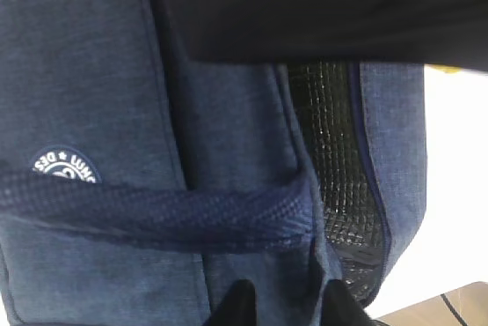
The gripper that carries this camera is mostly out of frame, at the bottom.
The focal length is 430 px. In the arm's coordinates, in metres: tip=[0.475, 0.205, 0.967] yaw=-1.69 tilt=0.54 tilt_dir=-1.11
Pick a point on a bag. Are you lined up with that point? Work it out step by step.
Bag: pixel (118, 92)
Spot straight below the gripper: (289, 311)
Error right in the picture ~ -0.037 m
Error up in the picture ~ 0.066 m
Picture right, in the arm's axes = (cos(yaw), sin(yaw)) = (cos(-1.69), sin(-1.69)) = (-0.119, -0.993)
Picture up, in the arm's axes = (-sin(yaw), cos(yaw)) = (0.993, -0.119)
Move = error right * picture right + error up * picture up = -0.037 * (-0.119, -0.993) + 0.066 * (0.993, -0.119) = (0.070, 0.029) m
New position = tip + move = (0.475, 0.205) + (0.070, 0.029) = (0.545, 0.234) m
Length of the move = sqrt(0.070**2 + 0.029**2) = 0.076 m
Lined up (within 0.02 m)? 0.076 >= 0.02, so no
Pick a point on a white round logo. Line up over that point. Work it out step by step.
White round logo: pixel (65, 162)
Spot straight below the gripper: (289, 311)
Error right in the picture ~ -0.055 m
Error up in the picture ~ 0.040 m
Picture right, in the arm's axes = (cos(yaw), sin(yaw)) = (cos(-1.69), sin(-1.69)) = (-0.119, -0.993)
Picture up, in the arm's axes = (-sin(yaw), cos(yaw)) = (0.993, -0.119)
Move = error right * picture right + error up * picture up = -0.055 * (-0.119, -0.993) + 0.040 * (0.993, -0.119) = (0.046, 0.050) m
New position = tip + move = (0.475, 0.205) + (0.046, 0.050) = (0.521, 0.255) m
Length of the move = sqrt(0.046**2 + 0.050**2) = 0.068 m
Lined up already (within 0.02 m)? 0.068 >= 0.02, so no
